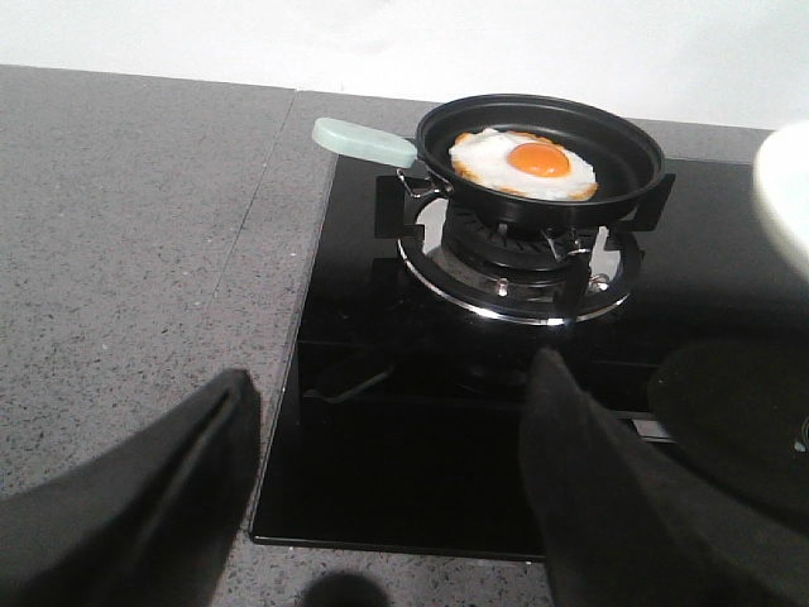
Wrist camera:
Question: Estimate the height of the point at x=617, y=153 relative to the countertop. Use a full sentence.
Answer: Measured up from the countertop, the point at x=617, y=153 is at 7.4 centimeters.

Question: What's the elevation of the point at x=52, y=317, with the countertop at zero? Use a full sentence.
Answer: Measured up from the countertop, the point at x=52, y=317 is at 0.0 centimeters.

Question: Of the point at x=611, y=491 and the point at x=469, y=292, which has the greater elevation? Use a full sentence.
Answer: The one that's higher is the point at x=611, y=491.

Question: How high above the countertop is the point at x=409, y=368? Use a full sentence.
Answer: Relative to the countertop, the height of the point at x=409, y=368 is 0.0 centimeters.

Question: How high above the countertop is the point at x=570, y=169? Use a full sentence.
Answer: Relative to the countertop, the height of the point at x=570, y=169 is 7.5 centimeters.

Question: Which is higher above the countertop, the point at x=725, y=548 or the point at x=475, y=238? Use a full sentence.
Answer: Of the point at x=725, y=548 and the point at x=475, y=238, the point at x=725, y=548 is higher.

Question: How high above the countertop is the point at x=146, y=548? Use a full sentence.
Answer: Relative to the countertop, the height of the point at x=146, y=548 is 19.7 centimeters.

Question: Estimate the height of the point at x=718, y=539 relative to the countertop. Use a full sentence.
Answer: Measured up from the countertop, the point at x=718, y=539 is at 21.0 centimeters.

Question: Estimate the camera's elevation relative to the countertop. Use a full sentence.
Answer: The camera is 27.3 centimeters above the countertop.

